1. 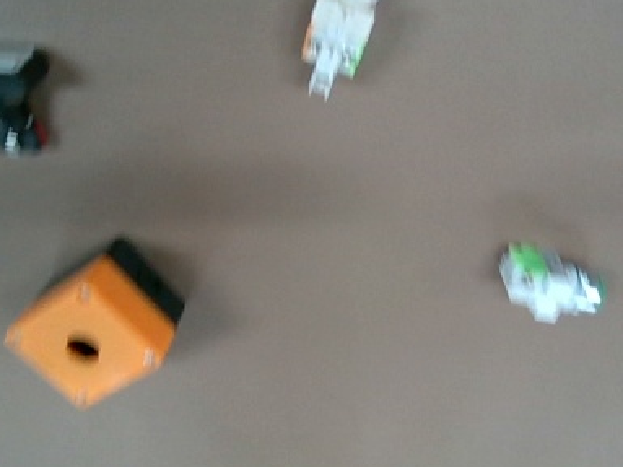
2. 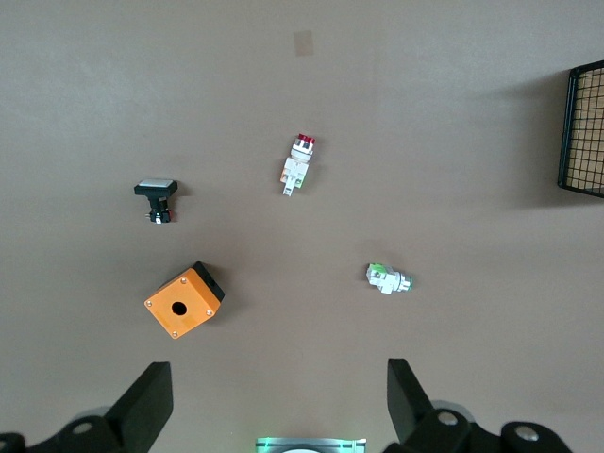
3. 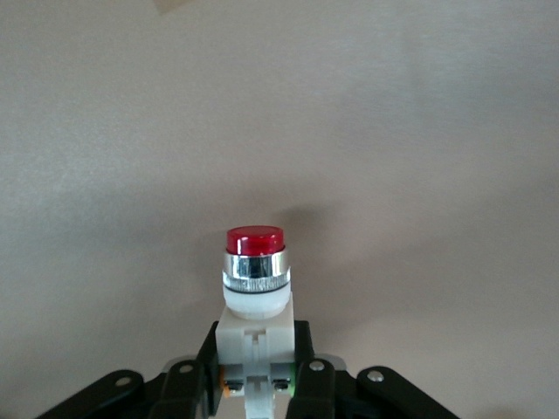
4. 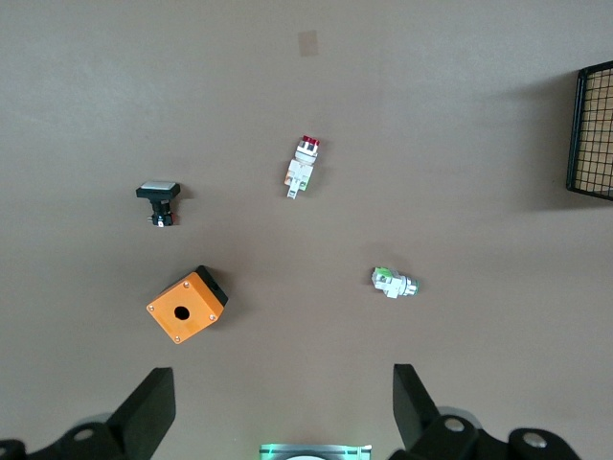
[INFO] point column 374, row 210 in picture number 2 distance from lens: 53.3 cm
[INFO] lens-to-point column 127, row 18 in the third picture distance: 14.9 cm
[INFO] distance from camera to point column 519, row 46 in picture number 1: 35.0 cm
